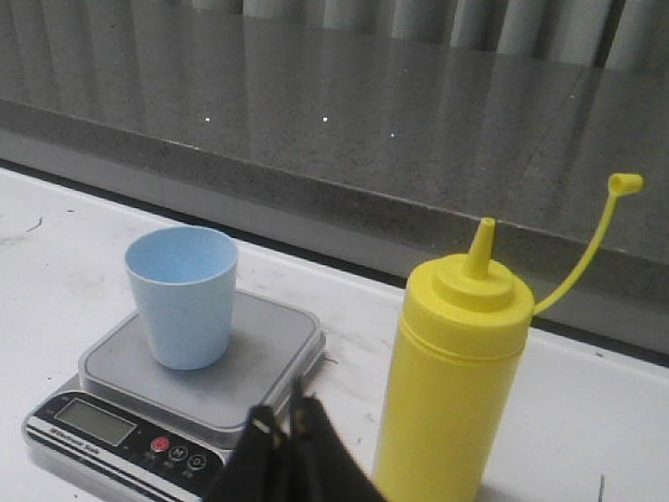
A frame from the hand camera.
Estimate how far from the lens the scale is. I need it in millimeters.
403 mm
What's the minimum gripper opening that fits around the cup? I need it in millimeters.
64 mm
I need to know which is nearer the camera, the yellow bottle or the cup.
the yellow bottle
